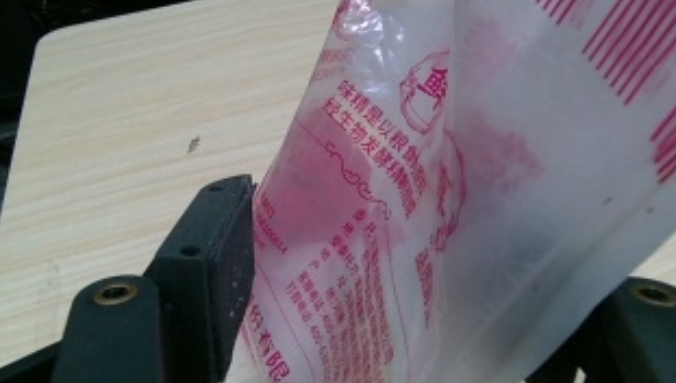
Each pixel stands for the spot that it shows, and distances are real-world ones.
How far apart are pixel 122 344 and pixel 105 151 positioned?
10.24 inches

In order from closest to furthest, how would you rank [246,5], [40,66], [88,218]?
[88,218], [40,66], [246,5]

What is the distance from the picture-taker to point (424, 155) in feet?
0.287

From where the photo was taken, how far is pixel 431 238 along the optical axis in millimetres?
85

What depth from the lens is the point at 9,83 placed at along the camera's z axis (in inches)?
49.67

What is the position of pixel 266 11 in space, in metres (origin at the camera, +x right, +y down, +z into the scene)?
(-0.063, -0.156, 0.418)

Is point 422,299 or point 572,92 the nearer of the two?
point 572,92

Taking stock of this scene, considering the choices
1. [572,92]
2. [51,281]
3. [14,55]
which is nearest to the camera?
[572,92]

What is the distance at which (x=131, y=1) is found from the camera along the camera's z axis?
1.544 meters

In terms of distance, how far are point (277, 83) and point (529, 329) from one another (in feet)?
0.945

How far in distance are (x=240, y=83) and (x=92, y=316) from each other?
0.288m

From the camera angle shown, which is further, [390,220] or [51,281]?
[51,281]

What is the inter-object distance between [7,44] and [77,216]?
49.23 inches

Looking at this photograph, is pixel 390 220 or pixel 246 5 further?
pixel 246 5

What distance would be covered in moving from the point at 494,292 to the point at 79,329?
62mm

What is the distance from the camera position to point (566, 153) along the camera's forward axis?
0.210 feet

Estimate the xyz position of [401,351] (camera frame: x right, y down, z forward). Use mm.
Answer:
(12, 31, 90)

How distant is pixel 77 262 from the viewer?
229mm

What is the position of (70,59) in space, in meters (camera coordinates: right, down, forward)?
(-0.214, -0.105, 0.376)

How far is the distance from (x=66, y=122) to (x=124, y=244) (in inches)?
5.16

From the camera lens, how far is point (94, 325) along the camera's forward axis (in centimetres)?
6.5

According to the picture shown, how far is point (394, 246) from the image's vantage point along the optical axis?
90 millimetres

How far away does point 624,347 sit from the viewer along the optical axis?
63 millimetres
